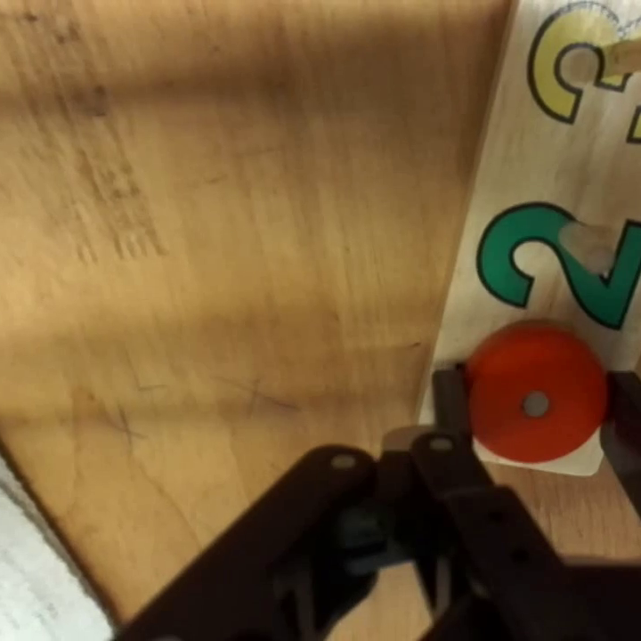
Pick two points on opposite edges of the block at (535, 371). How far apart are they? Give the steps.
Actual span: about 3.6 cm
Endpoints: (532, 320), (542, 463)
Span in pixels = sqrt((542 - 532)^2 + (463 - 320)^2) = 143 px
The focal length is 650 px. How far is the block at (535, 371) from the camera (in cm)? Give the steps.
Depth = focal length * actual span / span in pixels = 650 * 3.6 / 143 = 16.4 cm
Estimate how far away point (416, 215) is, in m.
0.167
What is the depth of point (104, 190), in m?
0.162
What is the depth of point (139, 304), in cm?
17.3
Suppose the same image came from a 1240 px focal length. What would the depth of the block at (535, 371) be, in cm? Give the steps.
Depth = focal length * actual span / span in pixels = 1240 * 3.6 / 143 = 31.2 cm
